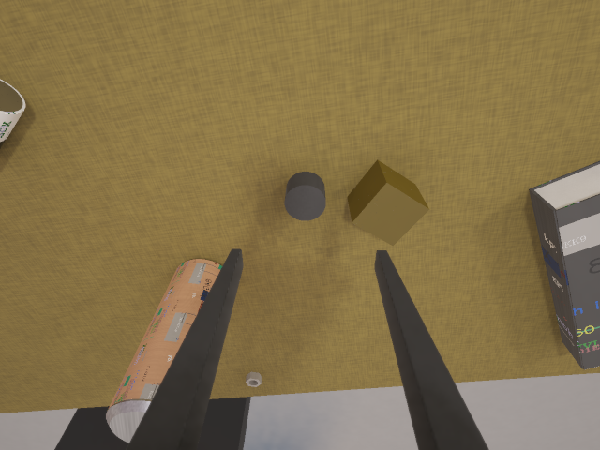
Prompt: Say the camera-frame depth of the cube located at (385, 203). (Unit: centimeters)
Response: 22 centimetres

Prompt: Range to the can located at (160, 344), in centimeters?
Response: 22 centimetres

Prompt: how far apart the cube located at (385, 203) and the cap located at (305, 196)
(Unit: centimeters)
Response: 6 centimetres

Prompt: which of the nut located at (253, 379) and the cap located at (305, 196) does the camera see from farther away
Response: the nut

